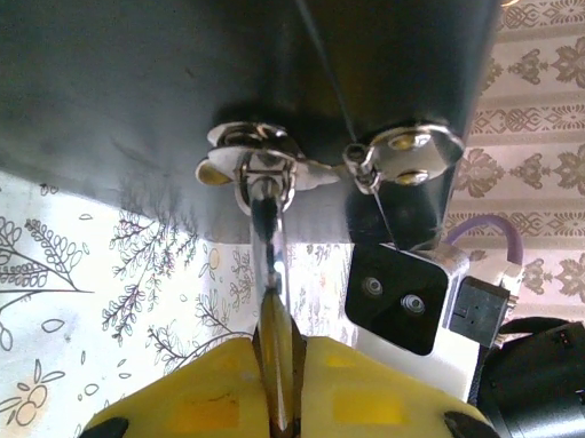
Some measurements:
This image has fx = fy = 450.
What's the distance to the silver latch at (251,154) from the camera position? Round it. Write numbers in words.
seven centimetres

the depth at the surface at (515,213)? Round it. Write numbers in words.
sixty-one centimetres

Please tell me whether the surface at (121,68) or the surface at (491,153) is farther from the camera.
the surface at (491,153)

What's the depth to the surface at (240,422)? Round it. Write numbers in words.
six centimetres

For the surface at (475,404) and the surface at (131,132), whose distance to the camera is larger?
the surface at (475,404)

